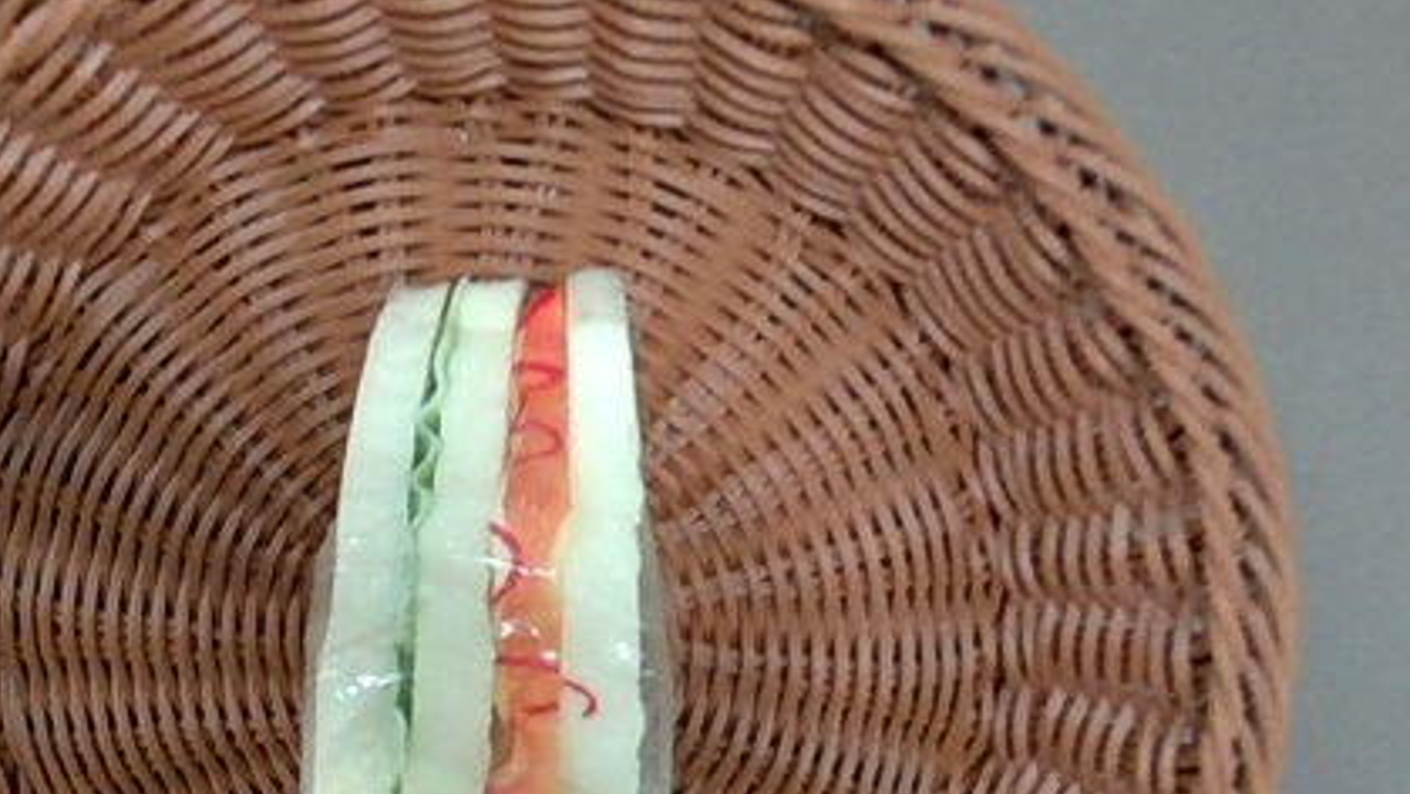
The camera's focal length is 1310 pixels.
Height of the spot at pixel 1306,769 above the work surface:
0.0 inches
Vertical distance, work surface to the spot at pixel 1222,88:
0.0 inches
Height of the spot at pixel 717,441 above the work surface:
0.8 inches
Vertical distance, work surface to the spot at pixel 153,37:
1.7 inches
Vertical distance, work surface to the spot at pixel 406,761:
4.0 inches
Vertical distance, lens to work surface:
11.1 inches
